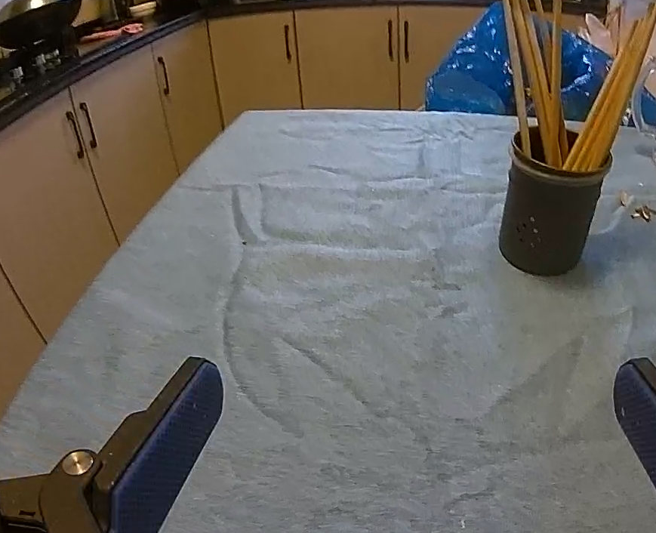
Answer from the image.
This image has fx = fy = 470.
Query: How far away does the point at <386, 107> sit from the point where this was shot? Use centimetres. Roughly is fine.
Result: 158 cm.
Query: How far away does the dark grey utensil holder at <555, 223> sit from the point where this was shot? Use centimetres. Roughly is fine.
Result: 32 cm.
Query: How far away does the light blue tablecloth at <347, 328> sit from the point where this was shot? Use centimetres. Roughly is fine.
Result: 33 cm.
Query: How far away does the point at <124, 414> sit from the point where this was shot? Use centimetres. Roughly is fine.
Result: 29 cm.
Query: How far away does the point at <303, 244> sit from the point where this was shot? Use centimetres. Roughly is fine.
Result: 41 cm.
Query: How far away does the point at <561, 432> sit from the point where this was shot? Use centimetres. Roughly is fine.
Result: 24 cm.
